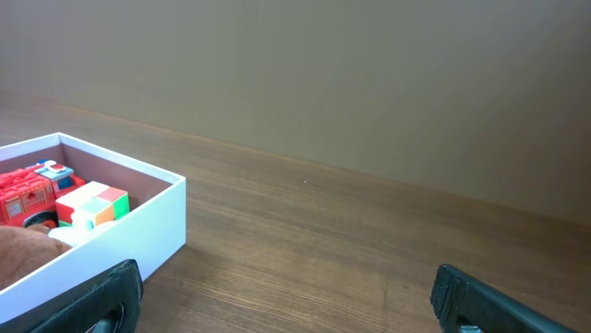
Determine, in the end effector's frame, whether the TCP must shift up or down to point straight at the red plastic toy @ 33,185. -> down
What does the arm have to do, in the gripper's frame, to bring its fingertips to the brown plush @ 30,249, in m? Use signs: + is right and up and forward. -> [-0.198, -0.079, 0.104]
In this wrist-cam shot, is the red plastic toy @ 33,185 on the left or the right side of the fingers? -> left
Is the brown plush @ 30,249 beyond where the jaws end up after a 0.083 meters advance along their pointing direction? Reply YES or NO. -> YES
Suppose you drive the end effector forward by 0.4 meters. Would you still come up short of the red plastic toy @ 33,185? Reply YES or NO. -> NO
